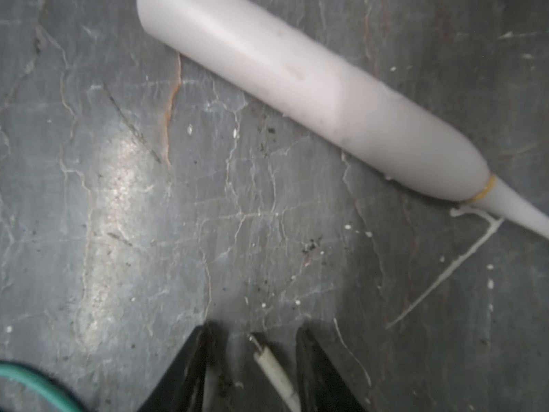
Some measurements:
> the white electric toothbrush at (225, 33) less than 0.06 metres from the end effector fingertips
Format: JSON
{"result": false}
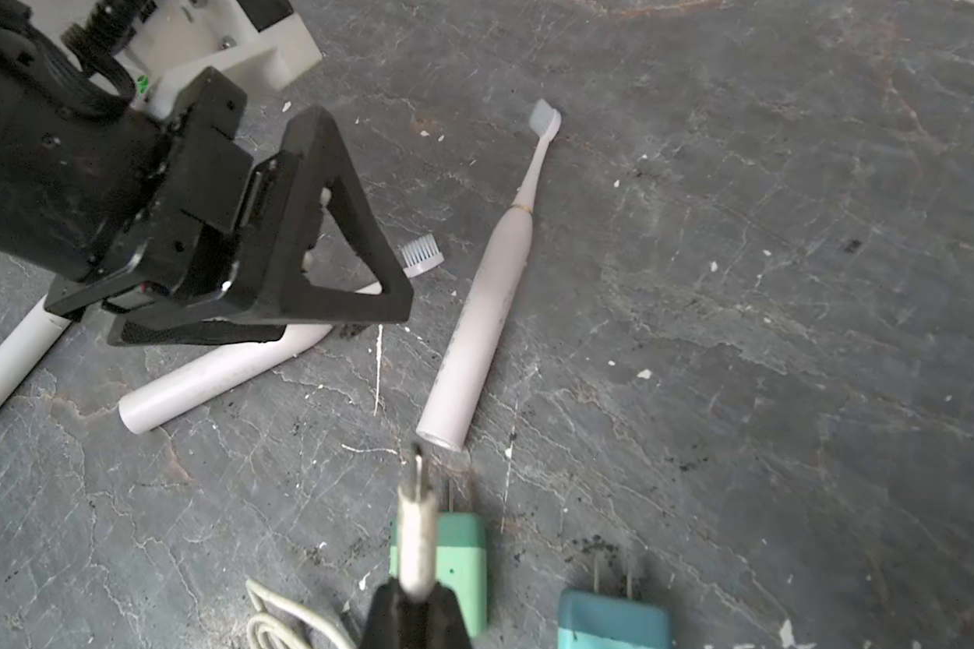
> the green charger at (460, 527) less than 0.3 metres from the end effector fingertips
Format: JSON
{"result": true}
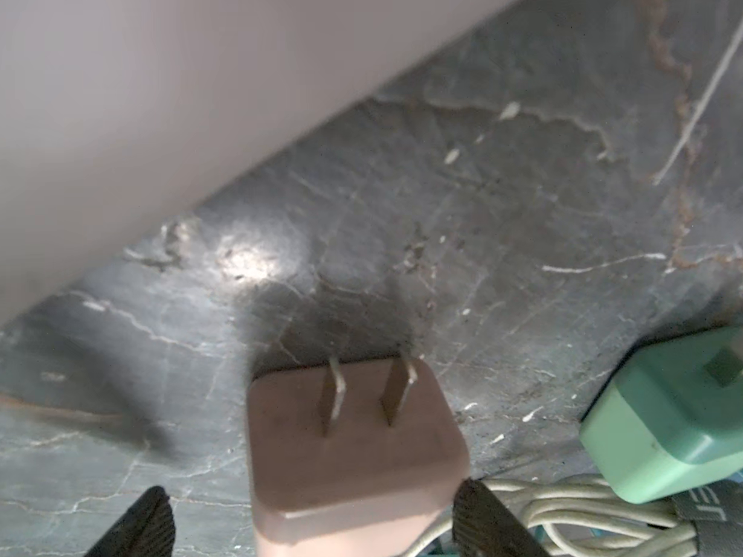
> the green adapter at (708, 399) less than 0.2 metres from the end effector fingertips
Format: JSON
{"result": true}
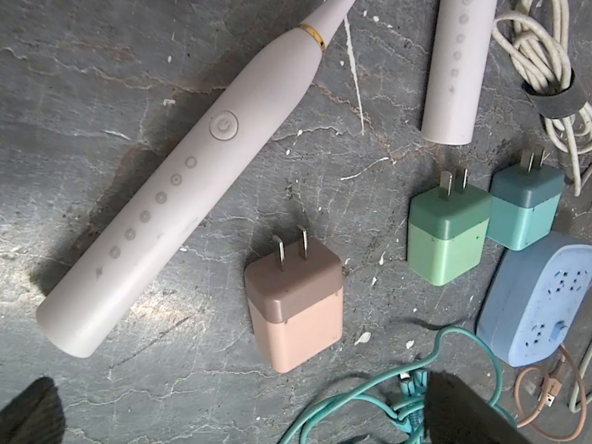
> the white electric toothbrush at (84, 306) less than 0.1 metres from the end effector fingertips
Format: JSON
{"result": true}
